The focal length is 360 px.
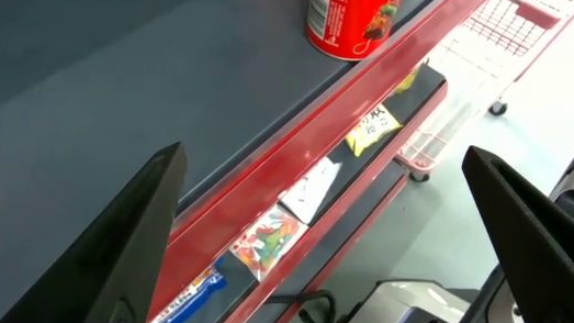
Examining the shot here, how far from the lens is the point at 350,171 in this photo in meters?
0.70

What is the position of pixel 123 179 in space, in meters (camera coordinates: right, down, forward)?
(-0.096, 0.011, 0.215)

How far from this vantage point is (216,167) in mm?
220

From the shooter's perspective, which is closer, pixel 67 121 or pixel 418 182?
pixel 67 121

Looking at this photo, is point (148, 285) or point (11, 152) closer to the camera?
point (148, 285)

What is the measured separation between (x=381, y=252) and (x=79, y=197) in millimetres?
1065

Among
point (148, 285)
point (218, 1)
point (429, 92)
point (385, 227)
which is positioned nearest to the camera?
point (148, 285)

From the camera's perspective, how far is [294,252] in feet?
2.04

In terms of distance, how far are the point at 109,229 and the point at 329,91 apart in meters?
0.20

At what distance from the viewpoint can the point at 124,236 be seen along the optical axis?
0.09 meters

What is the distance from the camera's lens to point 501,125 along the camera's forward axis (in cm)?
147.0

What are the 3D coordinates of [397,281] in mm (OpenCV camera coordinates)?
(294, 319, 929)

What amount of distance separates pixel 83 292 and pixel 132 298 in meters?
0.02

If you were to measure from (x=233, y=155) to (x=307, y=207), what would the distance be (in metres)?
0.43

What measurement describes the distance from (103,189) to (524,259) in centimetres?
20.7

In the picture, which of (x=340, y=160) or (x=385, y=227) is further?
(x=385, y=227)

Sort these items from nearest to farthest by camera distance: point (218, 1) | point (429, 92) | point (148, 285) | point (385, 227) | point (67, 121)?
point (148, 285) < point (67, 121) < point (218, 1) < point (429, 92) < point (385, 227)

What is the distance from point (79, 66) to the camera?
0.858 feet

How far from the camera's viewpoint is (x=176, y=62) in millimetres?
267

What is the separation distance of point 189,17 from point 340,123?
14.8 cm

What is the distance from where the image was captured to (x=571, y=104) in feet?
5.17

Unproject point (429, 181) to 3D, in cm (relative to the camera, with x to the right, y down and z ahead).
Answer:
(52.3, 7.6, 129.3)

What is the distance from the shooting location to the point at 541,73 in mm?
1664
